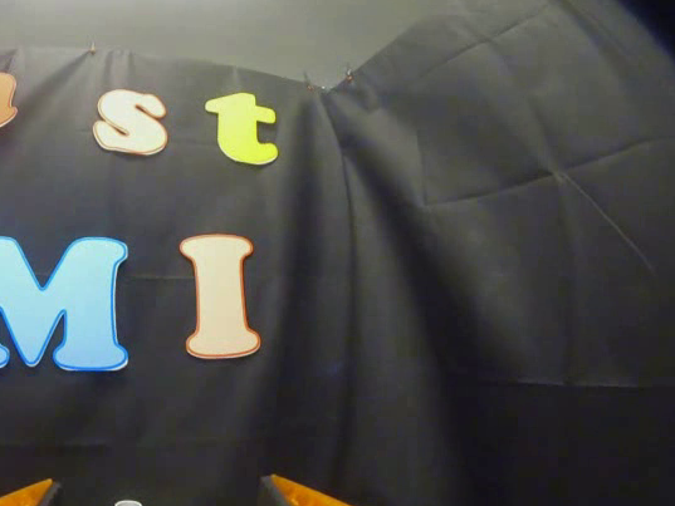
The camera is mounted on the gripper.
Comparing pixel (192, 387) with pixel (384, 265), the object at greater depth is pixel (384, 265).
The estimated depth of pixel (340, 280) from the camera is 38.0 inches.
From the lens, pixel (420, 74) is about 37.5 inches away.
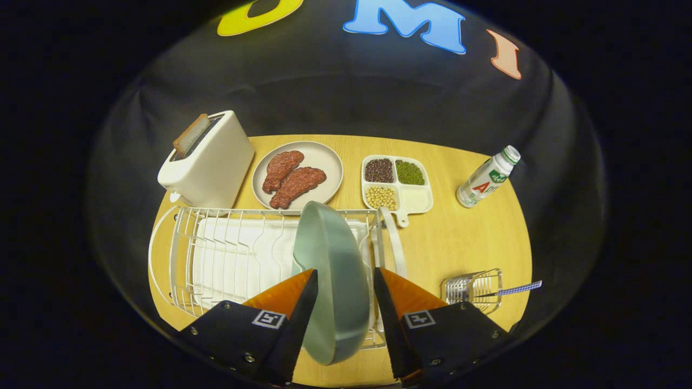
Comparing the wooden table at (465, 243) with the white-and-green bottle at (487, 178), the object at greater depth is the wooden table.
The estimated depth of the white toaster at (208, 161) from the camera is 8.8 inches.
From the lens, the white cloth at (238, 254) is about 10.4 inches away.
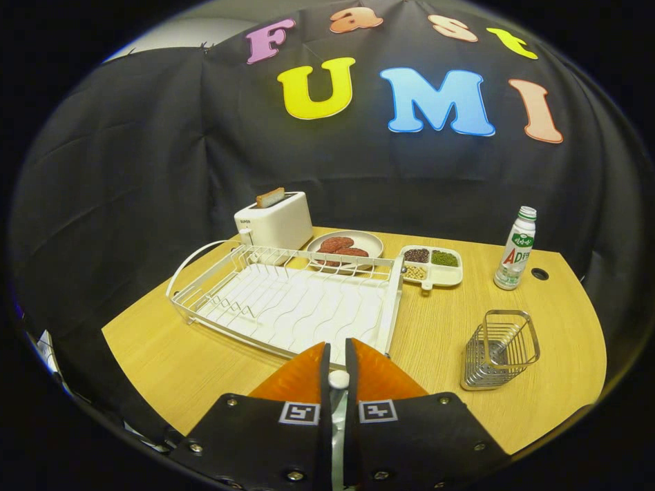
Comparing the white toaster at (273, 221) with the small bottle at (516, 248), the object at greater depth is the white toaster.
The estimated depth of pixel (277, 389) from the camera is 3.2 inches.
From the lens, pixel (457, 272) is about 17.5 inches away.
